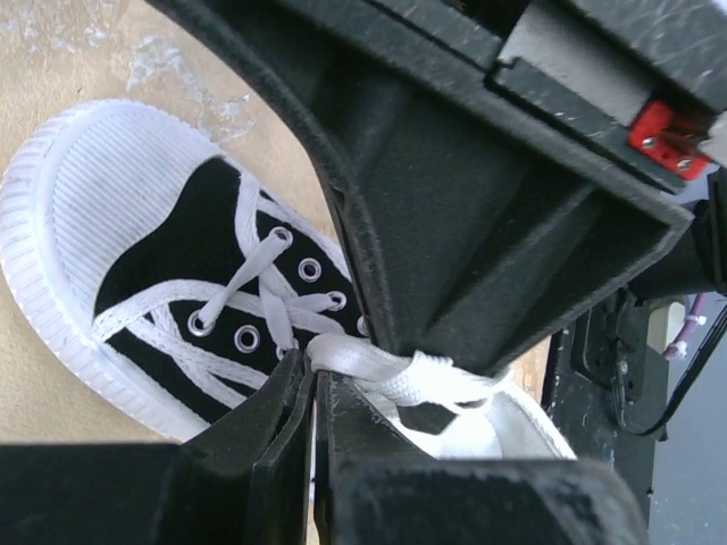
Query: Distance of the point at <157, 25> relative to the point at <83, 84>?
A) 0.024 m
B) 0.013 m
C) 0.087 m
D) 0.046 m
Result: D
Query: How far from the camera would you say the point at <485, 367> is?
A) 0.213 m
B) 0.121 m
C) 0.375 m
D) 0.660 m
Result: B
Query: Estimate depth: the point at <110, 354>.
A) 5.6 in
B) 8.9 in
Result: A
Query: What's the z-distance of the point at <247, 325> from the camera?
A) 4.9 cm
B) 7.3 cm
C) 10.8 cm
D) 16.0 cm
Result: D
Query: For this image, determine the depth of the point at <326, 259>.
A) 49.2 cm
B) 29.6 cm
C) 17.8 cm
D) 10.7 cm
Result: C
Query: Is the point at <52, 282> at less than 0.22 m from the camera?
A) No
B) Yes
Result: B
